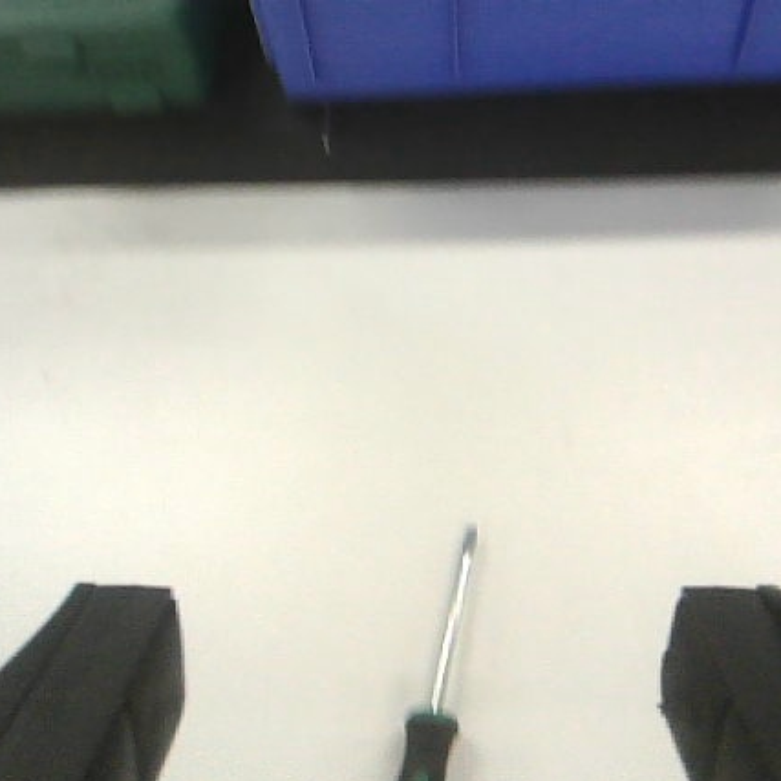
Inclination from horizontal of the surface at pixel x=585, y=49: 89°
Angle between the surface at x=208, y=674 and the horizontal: 0°
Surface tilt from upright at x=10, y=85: 8°
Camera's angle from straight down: 39°
